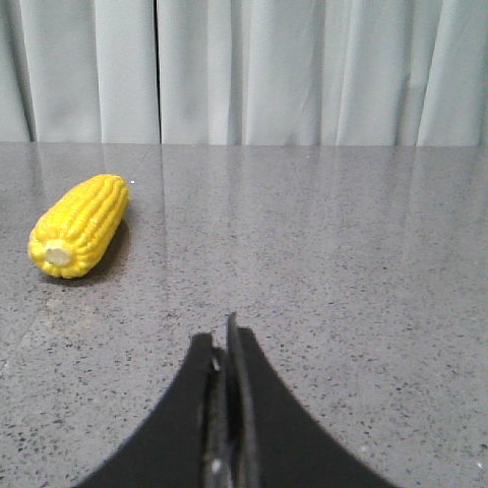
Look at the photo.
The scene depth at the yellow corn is 33.9 cm.
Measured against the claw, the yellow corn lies left.
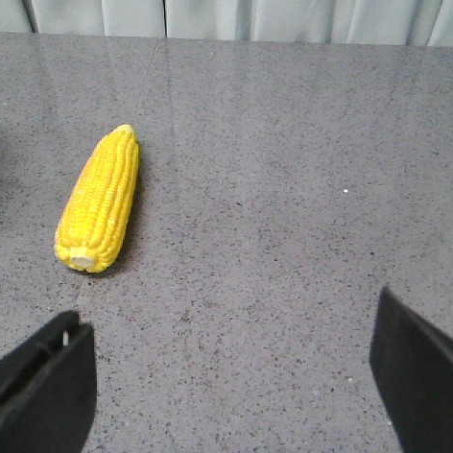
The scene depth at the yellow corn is 35.7 cm.
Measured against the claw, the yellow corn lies left.
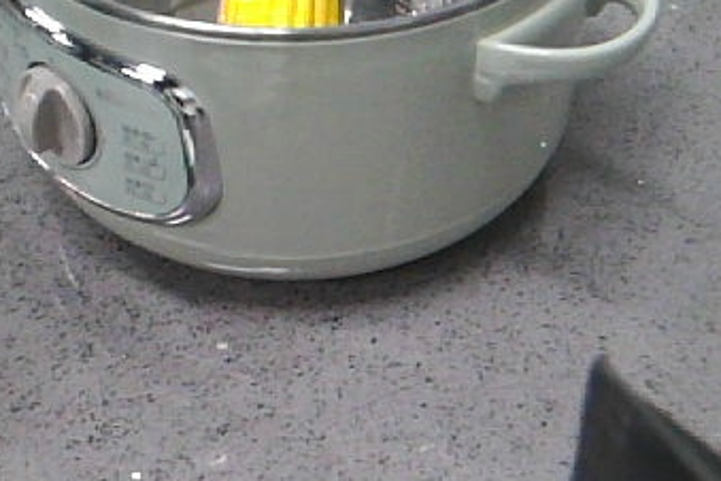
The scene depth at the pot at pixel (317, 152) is 35.8 cm.
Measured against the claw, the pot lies right.
